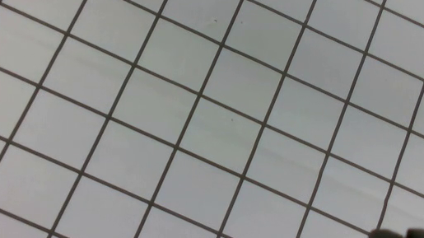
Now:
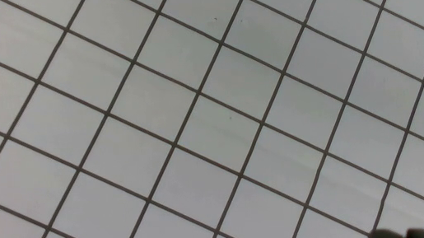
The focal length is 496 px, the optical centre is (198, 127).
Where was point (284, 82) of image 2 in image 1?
[285, 83]
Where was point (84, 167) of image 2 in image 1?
[86, 171]
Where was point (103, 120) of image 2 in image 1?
[104, 124]
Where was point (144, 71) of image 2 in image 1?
[145, 74]
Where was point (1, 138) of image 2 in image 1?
[3, 143]
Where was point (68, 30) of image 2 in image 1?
[69, 34]
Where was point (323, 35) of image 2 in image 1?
[323, 35]
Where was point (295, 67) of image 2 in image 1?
[296, 68]
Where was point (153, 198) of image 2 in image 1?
[155, 201]
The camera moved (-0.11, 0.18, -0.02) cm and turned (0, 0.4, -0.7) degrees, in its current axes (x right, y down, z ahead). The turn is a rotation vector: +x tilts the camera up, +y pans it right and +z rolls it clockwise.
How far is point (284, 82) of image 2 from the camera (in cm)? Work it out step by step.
Same point in image 1: (285, 83)
Lens distortion: small
With the camera's turn undone = (285, 83) rotated by (0, -0.4, 0.7) degrees = (282, 84)
Parallax in x = 282 − 284 = -2 px, too small to triangulate
Depth ≈ 34.9 cm
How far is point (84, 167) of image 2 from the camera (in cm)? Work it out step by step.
Same point in image 1: (86, 171)
Lens distortion: small
With the camera's turn undone = (86, 171) rotated by (0, -0.4, 0.7) degrees = (82, 170)
Parallax in y = 170 − 167 = 3 px, too small to triangulate
Depth ≈ 31.8 cm
